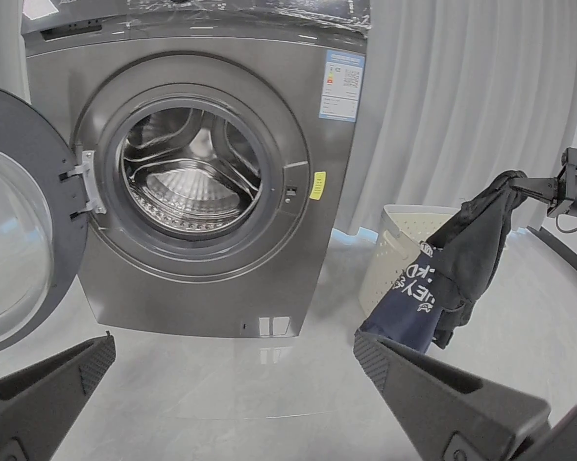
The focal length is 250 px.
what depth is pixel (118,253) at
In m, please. 0.47 metres
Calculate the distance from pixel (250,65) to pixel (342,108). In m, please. 0.16 metres
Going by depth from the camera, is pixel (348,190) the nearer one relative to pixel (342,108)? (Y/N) N
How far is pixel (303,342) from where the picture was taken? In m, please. 0.73 metres
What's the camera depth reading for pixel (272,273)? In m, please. 0.56 metres
